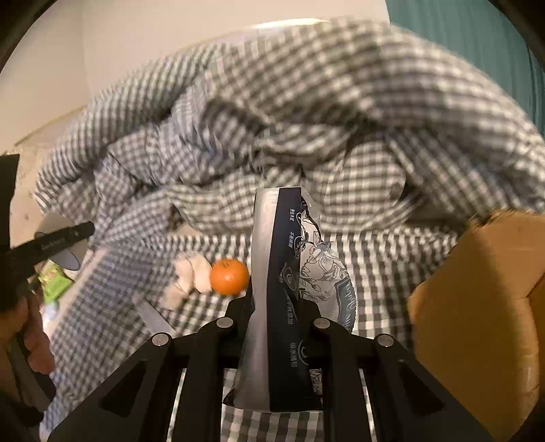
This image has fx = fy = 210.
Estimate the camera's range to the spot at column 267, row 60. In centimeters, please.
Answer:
~20.1cm
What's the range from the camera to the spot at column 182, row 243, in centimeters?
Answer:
~38.4cm
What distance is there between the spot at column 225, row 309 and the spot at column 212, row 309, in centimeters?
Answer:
~1.9cm
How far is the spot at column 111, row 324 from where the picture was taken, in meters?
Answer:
~0.249m
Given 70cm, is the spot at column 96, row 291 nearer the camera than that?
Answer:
yes
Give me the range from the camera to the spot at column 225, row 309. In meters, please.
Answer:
~0.266m
